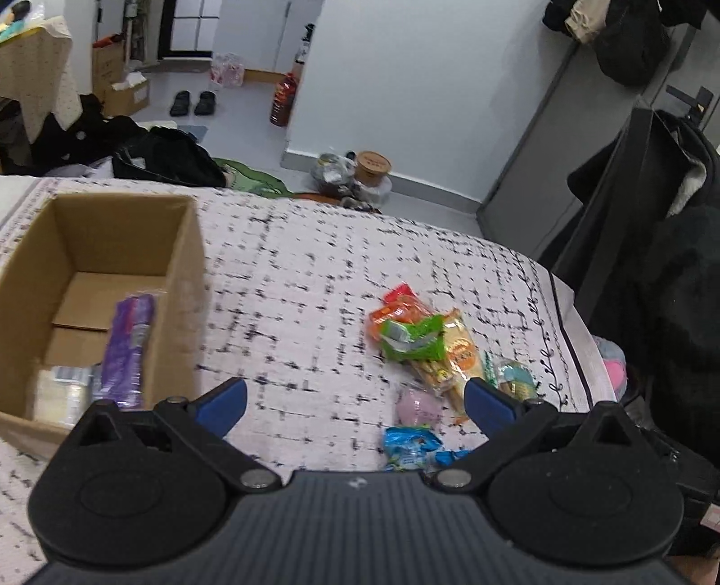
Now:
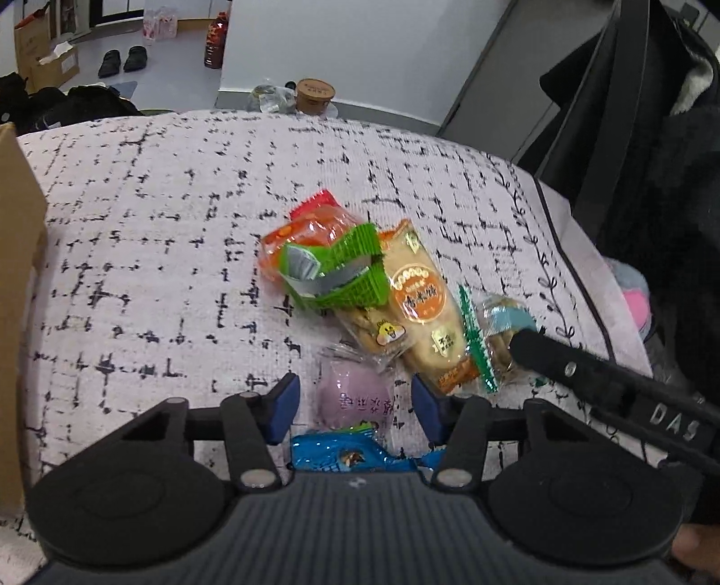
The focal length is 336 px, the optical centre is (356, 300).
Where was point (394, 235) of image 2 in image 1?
[448, 318]
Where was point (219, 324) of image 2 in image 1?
[340, 363]
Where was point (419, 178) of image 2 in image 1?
[464, 274]
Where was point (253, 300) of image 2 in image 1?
[361, 351]
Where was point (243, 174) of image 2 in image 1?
[349, 264]
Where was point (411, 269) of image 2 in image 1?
[458, 340]
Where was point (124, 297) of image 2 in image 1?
[273, 337]
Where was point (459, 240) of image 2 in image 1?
[488, 321]
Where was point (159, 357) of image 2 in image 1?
[300, 379]
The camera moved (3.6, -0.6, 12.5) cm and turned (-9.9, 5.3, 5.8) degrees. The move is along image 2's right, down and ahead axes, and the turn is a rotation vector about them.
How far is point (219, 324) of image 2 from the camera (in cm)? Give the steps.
Match in image 1: (340, 363)
Lens distortion: too large to triangulate
Depth ~ 17.3 cm
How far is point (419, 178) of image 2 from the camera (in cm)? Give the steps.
Match in image 1: (464, 274)
Lens distortion: too large to triangulate
Depth ~ 27.9 cm
